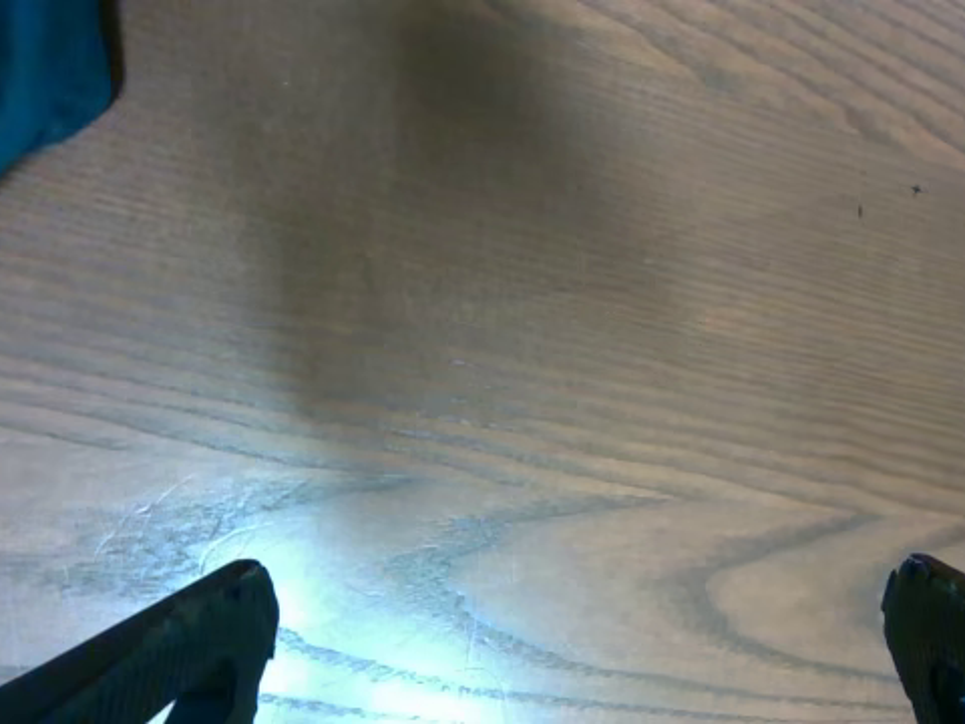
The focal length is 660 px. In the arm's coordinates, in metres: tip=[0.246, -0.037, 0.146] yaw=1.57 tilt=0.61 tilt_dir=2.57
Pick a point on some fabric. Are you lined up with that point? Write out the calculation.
Fabric: at (21, 53)
Spot straight below the gripper: (429, 468)
Offset right in the picture: about -0.121 m
Offset up in the picture: about 0.124 m
Picture right, in the arm's axes = (cos(yaw), sin(yaw)) = (cos(1.57), sin(1.57)) = (0.001, 1.000)
Picture up, in the arm's axes = (-sin(yaw), cos(yaw)) = (-1.000, 0.001)
Move = offset right * picture right + offset up * picture up = -0.121 * (0.001, 1.000) + 0.124 * (-1.000, 0.001) = (-0.124, -0.121) m
New position = tip + move = (0.246, -0.037) + (-0.124, -0.121) = (0.122, -0.158) m
Length of the move = sqrt((-0.124)^2 + (-0.121)^2) = 0.173 m
Lined up (within 0.02 m)? 0.173 >= 0.02, so no
